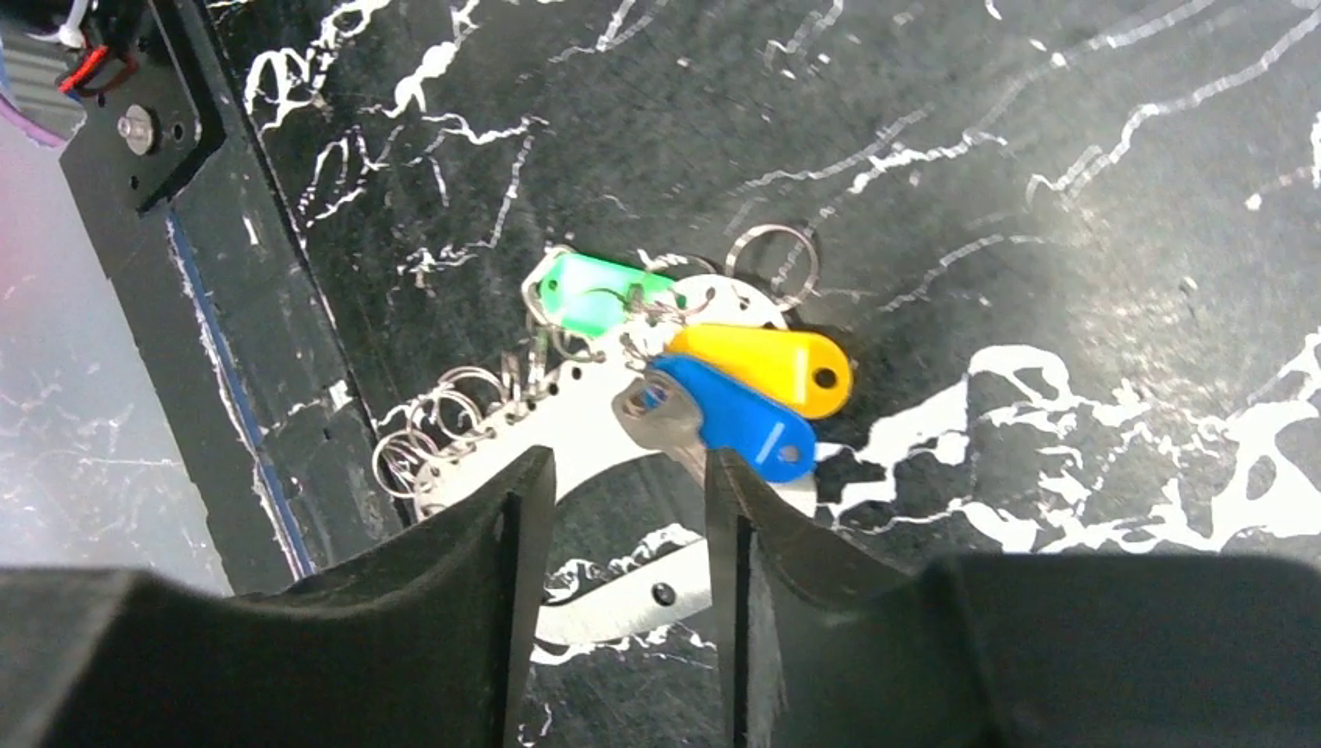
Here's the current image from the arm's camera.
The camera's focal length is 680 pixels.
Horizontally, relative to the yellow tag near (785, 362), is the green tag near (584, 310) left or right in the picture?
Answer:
left
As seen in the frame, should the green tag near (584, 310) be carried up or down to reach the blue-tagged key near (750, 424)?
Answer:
down
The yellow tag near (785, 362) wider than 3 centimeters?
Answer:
no
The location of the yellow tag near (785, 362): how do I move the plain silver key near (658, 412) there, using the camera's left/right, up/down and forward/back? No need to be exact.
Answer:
right by 3 centimeters, up by 1 centimeter and back by 1 centimeter
